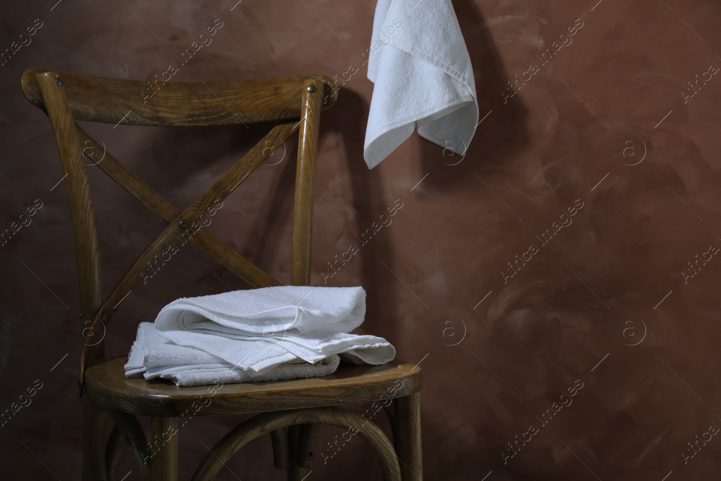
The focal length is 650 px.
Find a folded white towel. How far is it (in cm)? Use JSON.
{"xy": [257, 336], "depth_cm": 80.0}
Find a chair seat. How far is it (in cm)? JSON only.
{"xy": [249, 392], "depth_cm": 70.0}
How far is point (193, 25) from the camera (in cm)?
117.2
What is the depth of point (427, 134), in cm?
116.6
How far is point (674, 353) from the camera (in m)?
1.194
